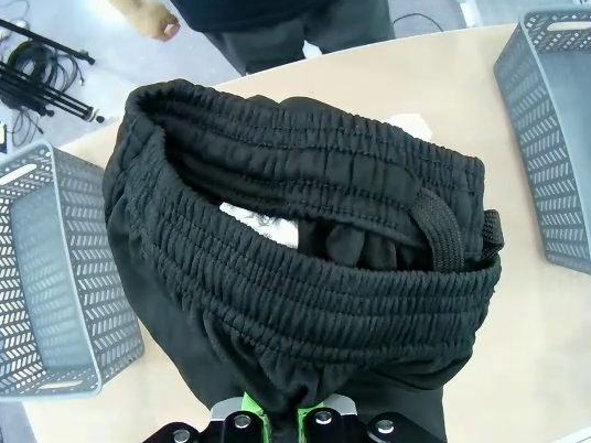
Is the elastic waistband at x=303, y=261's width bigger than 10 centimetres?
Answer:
No
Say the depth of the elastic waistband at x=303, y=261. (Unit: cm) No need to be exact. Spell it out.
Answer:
Ten centimetres
